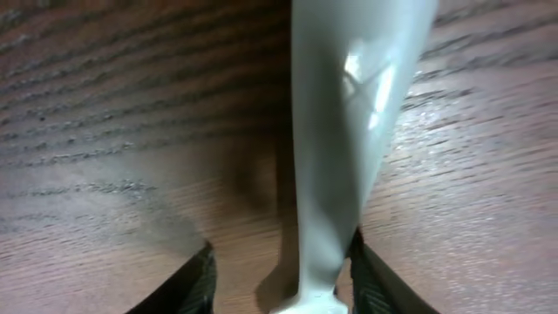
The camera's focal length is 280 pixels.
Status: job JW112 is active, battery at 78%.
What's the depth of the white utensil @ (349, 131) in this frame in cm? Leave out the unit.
6.2
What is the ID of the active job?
The active job is JW112.
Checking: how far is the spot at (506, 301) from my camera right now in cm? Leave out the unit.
12.7
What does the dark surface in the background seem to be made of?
Wood, or something that looks like it
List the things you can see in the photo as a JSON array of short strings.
["pale glossy object", "wood-grain surface", "two dark gripper fingertips"]
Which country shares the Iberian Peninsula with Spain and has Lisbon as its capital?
Portugal shares the Iberian Peninsula with Spain and has Lisbon as its capital.
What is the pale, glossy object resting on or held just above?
It is on or just above a dark surface with a wood-grain pattern.
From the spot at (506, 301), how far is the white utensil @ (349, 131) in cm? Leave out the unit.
13.1
